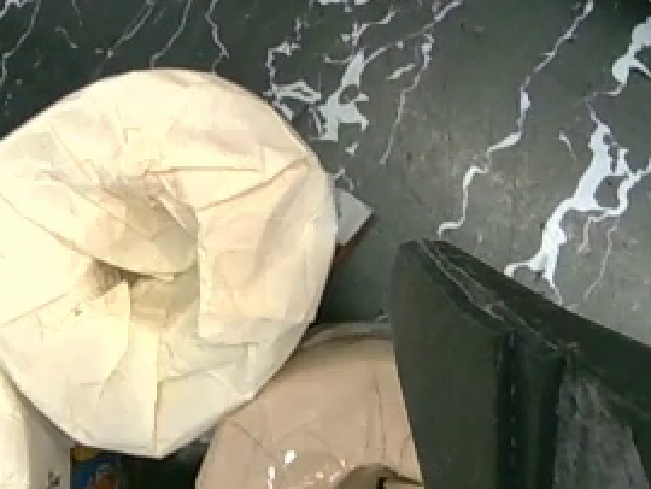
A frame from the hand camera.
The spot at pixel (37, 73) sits 408 millimeters from the camera.
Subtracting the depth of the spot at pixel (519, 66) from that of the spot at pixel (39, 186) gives -114 millimeters.
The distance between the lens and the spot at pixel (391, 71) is 393 millimeters.
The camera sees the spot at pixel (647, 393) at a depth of 91 millimeters.
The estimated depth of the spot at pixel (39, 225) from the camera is 278 millimeters.
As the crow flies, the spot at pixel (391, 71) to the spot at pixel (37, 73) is 156 millimeters.
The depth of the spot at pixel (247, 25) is 399 millimeters.
